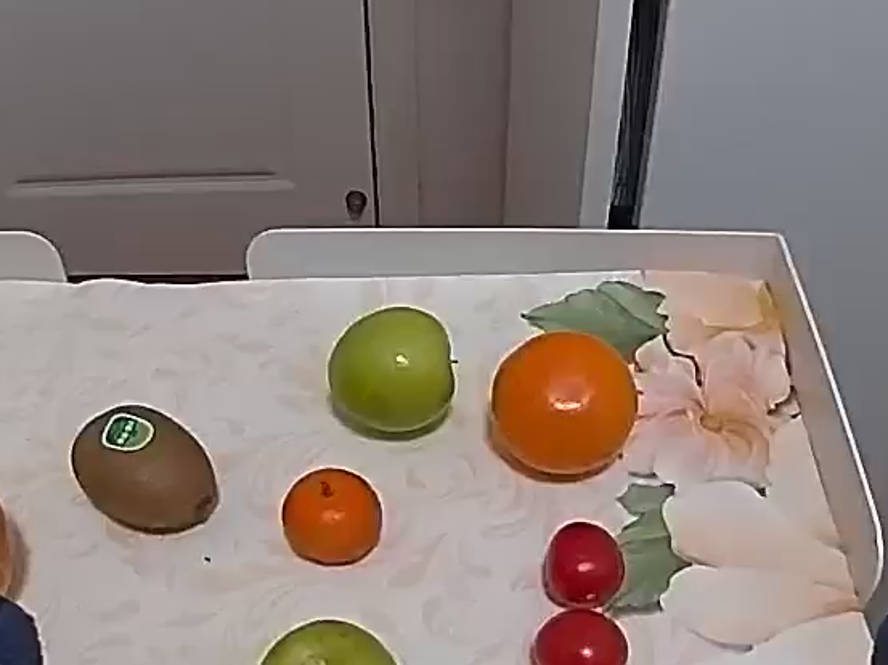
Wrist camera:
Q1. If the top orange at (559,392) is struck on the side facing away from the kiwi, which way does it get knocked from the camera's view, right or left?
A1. left

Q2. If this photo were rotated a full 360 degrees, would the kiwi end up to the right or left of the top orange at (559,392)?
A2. left

